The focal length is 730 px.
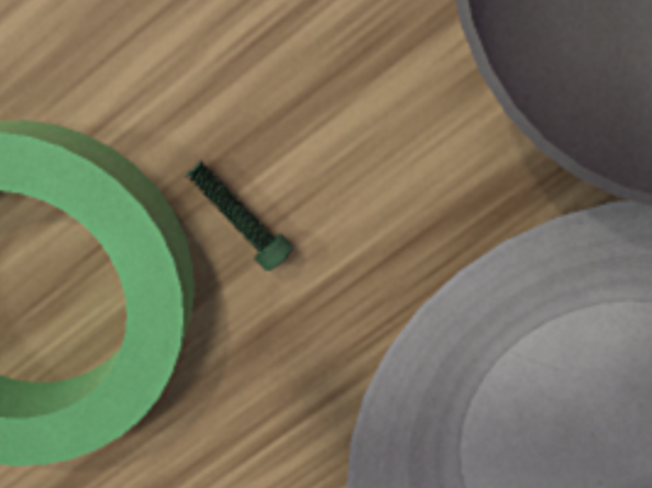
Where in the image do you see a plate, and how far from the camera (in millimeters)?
(638, 430), 269 millimeters

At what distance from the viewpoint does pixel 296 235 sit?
0.247 m

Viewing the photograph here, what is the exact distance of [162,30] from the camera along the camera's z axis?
22.5 cm

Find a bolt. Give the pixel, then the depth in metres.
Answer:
[242,218], 0.235 metres

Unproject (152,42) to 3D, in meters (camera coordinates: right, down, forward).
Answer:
(-0.055, -0.064, 0.226)

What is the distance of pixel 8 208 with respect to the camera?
0.241 m

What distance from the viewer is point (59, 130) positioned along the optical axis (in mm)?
227

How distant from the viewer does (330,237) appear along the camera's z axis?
24.7 cm

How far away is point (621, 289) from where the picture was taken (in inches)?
9.82

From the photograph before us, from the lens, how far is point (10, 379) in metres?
0.259

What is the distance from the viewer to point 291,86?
0.231m
